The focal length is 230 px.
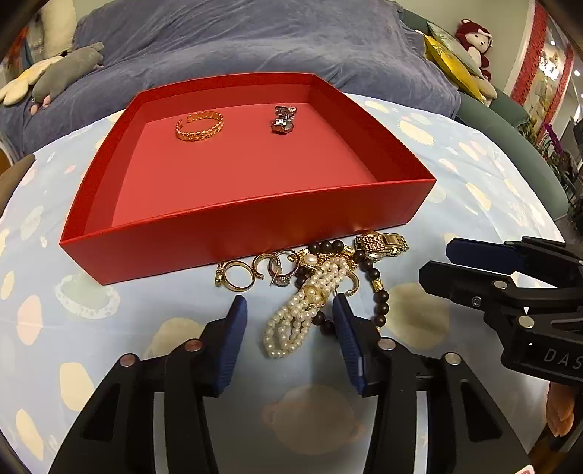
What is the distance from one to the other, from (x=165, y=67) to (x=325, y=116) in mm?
671

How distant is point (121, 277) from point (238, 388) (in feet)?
0.322

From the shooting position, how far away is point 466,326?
0.405 feet

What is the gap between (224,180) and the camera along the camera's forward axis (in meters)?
0.181

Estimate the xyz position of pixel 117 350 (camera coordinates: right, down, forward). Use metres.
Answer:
(-0.101, 0.065, 0.094)

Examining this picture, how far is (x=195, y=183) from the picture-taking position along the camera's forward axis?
17.6 centimetres

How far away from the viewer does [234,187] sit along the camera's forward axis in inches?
7.00

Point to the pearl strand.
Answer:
[303,309]

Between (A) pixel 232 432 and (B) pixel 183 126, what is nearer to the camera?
(A) pixel 232 432

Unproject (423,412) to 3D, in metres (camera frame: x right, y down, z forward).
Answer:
(0.078, 0.102, 0.089)

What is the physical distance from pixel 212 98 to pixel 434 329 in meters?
0.342

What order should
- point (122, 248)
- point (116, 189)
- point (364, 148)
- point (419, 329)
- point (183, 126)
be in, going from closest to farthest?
point (122, 248) < point (419, 329) < point (116, 189) < point (364, 148) < point (183, 126)

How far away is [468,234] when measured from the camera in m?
0.182

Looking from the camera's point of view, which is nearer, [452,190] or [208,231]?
[208,231]

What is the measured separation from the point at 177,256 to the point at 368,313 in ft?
0.385

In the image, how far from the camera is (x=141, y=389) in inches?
2.04

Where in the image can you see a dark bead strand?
[379,296]

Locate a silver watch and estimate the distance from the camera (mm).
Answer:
(284, 119), 240 mm

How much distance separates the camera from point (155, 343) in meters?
0.102

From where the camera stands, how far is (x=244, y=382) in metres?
0.098

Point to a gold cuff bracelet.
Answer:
(199, 125)
